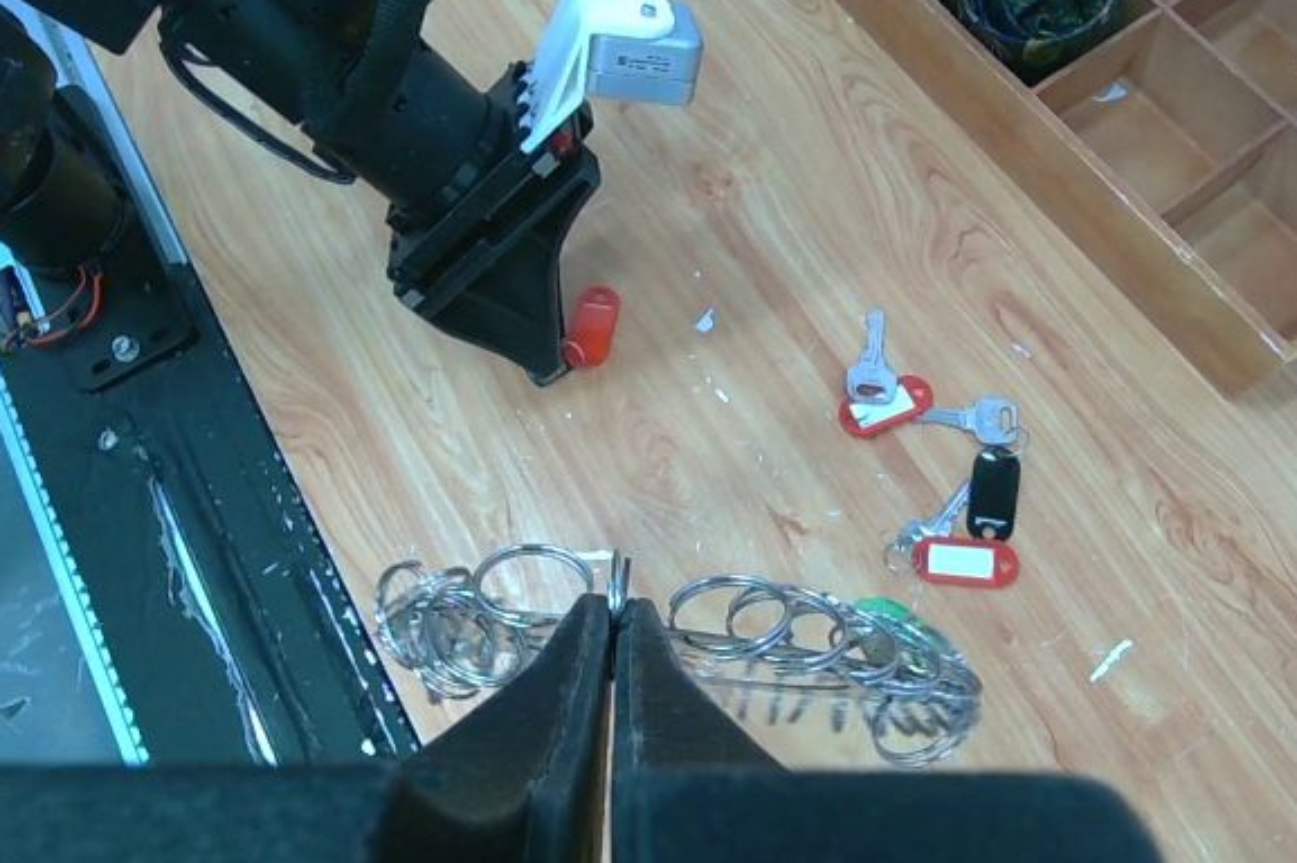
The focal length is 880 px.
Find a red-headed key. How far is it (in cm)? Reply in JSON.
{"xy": [864, 421], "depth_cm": 43.1}
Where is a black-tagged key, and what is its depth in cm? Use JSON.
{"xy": [999, 466], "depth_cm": 41.9}
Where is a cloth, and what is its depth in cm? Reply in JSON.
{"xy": [1037, 16], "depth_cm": 41.8}
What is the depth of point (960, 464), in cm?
42.6
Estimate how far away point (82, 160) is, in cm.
45.8
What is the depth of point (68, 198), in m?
0.45
